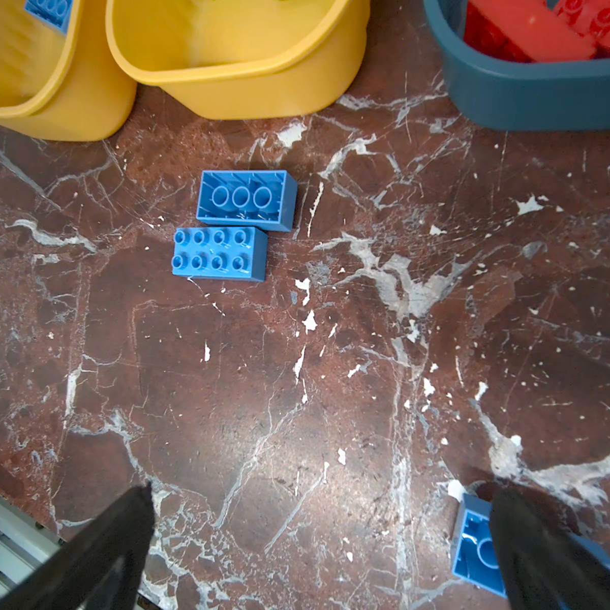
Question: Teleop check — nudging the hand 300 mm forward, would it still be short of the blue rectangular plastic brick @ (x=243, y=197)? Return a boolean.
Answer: False

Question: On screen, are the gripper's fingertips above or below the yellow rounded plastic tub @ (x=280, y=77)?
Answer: Below.

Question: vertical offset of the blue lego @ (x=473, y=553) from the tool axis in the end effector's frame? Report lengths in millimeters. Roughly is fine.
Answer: Down 95 mm.

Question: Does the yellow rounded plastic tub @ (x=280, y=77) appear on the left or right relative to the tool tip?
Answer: Left.

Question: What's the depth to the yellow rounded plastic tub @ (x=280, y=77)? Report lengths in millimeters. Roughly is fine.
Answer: 187 mm.

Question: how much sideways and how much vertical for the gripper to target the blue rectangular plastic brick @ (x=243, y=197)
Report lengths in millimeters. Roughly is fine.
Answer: Left 47 mm, up 45 mm.

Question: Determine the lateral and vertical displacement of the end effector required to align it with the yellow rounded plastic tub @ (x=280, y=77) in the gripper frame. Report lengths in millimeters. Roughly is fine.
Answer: Left 17 mm, up 108 mm.

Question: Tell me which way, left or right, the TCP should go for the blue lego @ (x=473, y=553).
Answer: Right.

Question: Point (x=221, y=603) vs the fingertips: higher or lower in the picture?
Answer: Lower.

